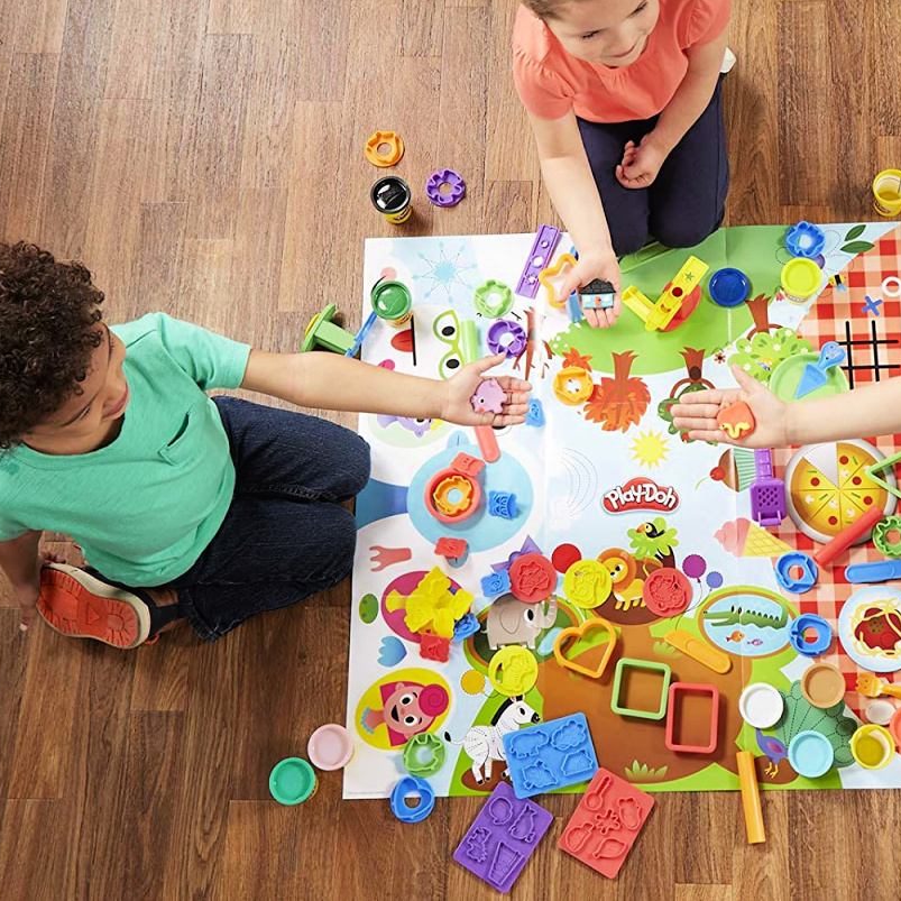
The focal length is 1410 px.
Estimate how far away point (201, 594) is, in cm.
199.6
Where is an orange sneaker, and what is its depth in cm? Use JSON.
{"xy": [90, 607], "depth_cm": 197.2}
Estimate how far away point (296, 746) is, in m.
2.05
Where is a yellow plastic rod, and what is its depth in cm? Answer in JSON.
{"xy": [750, 798], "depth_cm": 198.2}
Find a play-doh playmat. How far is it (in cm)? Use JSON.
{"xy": [635, 523], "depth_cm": 207.4}
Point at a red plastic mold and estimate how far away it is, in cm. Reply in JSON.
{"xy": [606, 823], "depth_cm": 199.5}
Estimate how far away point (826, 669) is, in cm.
201.2
